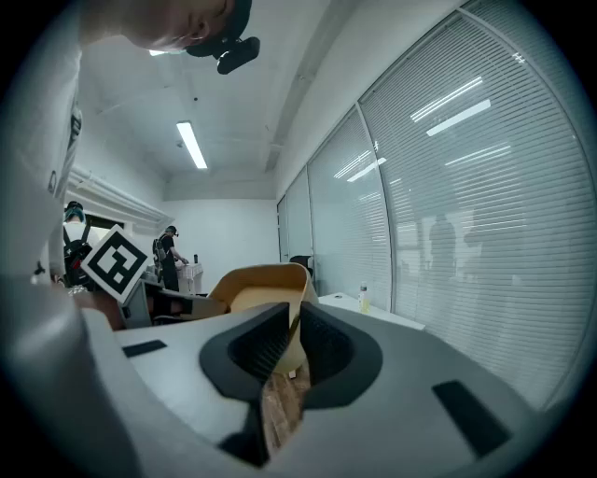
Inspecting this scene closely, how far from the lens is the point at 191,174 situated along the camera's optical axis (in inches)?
123.36

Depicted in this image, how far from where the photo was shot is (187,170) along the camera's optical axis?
3053mm

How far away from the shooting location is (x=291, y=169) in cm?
248.4

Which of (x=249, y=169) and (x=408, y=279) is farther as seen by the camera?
(x=249, y=169)

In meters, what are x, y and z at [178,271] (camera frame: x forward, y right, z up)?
(2.424, -2.571, -0.760)

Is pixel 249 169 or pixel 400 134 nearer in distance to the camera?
pixel 400 134

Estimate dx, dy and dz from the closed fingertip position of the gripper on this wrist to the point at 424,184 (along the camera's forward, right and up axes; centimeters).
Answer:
(47.4, 67.7, 32.7)

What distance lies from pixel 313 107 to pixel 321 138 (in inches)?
24.31

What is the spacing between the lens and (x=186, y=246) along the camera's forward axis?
9.740 feet

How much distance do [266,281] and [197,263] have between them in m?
3.627

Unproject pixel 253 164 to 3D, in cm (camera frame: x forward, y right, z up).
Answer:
(351.8, -125.4, 193.6)

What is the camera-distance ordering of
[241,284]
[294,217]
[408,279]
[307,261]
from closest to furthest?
[241,284], [408,279], [307,261], [294,217]

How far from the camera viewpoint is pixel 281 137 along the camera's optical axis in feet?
8.852

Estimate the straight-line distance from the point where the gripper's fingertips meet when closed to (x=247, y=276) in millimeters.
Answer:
133

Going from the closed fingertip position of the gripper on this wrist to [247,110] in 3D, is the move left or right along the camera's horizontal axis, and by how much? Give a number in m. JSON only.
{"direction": "left", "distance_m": 0.888}

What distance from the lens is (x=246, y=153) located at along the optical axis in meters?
3.035

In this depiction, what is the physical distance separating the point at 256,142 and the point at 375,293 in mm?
3397

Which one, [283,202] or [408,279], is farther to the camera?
[283,202]

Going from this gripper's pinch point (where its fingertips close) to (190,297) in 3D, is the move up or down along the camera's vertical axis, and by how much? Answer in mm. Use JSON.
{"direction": "down", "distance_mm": 23}

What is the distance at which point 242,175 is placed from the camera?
359.1 centimetres

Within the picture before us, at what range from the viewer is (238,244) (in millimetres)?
3396

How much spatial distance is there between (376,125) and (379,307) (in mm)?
1322

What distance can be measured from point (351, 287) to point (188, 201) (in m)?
4.075

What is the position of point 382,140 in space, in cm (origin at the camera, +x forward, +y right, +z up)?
(78.1, 57.8, 65.7)

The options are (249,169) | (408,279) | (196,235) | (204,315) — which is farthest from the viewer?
(249,169)

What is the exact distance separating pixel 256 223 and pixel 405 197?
3.384m

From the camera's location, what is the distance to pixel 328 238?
1.493 m
